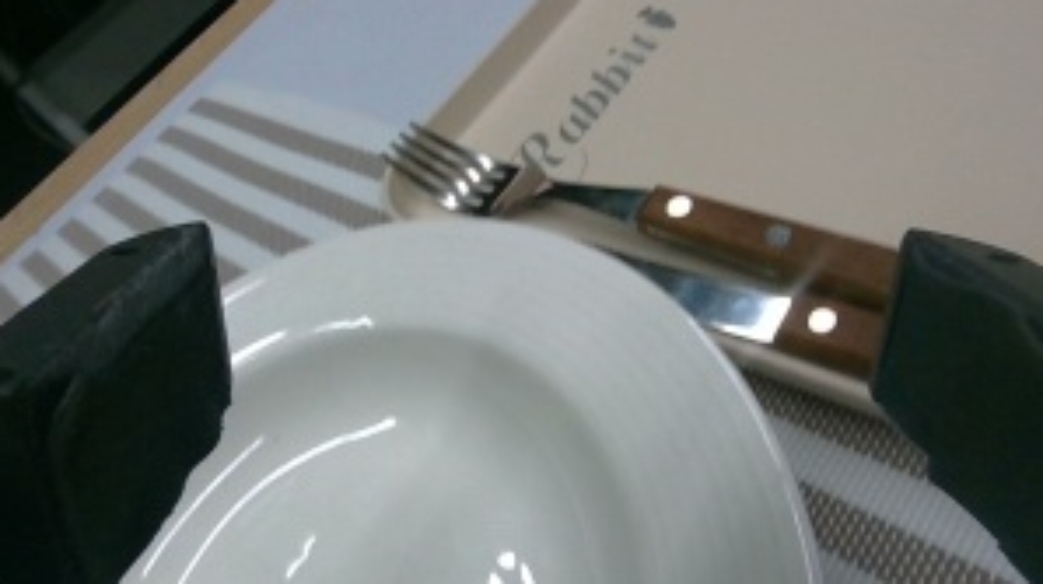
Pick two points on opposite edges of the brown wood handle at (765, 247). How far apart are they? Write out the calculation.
Real span ≈ 1.4 cm
Opposite edges: (759, 271), (774, 218)
Apparent span = √((774 − 759)² + (271 − 218)²) = 55 px
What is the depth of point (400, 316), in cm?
20.0
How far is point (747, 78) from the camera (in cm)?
24.4
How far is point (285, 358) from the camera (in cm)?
21.1
